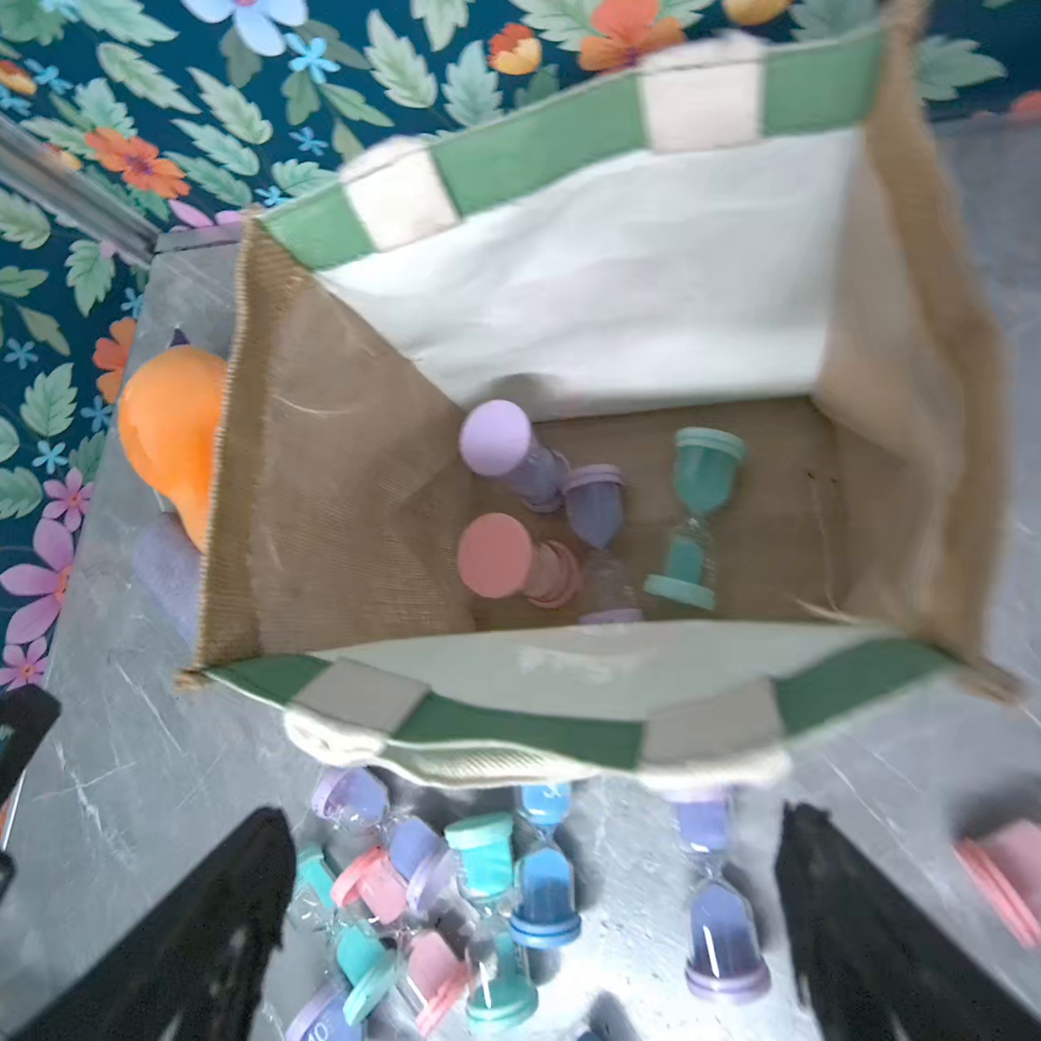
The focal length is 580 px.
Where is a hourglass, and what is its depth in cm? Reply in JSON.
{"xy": [708, 449], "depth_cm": 36.2}
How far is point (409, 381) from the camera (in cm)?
34.6
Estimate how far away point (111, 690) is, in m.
0.55
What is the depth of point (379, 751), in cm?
18.5
